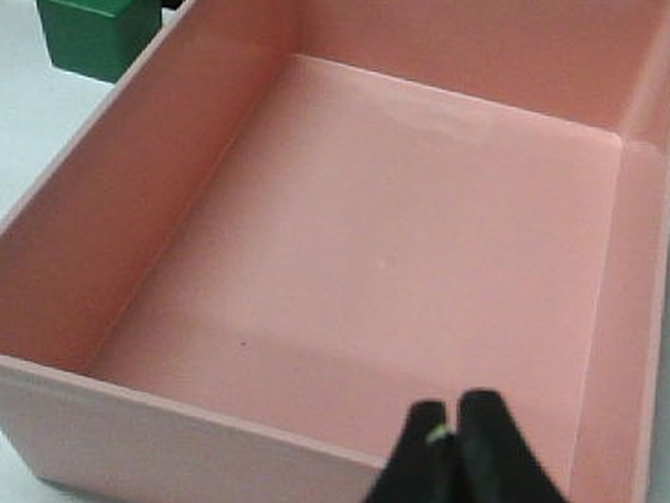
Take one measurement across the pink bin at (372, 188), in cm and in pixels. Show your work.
Physical size ≈ 23.7 cm
Edge pixels: (51, 165), (660, 310)
Size in the image = √((660 − 51)² + (310 − 165)²) = 626 px
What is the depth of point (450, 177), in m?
0.502
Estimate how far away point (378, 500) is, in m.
0.087
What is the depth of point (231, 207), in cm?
46.5
